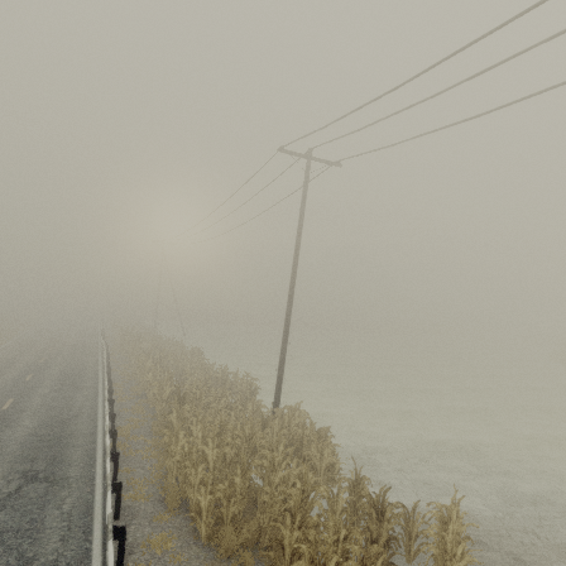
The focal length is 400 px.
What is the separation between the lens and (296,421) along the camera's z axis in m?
14.3

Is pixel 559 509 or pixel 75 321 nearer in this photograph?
pixel 559 509

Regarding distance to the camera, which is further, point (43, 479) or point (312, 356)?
point (312, 356)

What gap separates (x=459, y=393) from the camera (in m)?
29.4

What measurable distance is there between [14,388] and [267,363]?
21.4m

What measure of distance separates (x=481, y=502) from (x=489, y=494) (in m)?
0.77

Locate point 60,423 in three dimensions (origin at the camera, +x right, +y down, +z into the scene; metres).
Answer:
(-8.61, 5.56, 16.25)

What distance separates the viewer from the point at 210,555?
885 centimetres

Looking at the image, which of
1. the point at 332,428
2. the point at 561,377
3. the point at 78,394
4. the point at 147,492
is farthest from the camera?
the point at 561,377

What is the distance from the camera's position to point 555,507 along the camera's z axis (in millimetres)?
12069

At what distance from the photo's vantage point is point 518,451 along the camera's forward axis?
56.4 feet

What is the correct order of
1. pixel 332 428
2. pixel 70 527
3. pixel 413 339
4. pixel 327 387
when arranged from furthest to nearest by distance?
pixel 413 339
pixel 327 387
pixel 332 428
pixel 70 527

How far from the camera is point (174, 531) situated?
9.70m

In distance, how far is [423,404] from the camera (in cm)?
2524

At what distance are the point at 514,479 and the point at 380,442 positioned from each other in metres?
5.26

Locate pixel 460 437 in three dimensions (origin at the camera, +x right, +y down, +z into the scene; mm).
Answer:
(8511, 7474, 18773)

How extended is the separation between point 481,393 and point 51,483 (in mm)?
28326

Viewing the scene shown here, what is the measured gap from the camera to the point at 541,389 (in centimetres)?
3188

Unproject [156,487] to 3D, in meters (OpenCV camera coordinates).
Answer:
(-3.62, 5.94, 11.86)

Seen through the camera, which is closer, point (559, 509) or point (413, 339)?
point (559, 509)
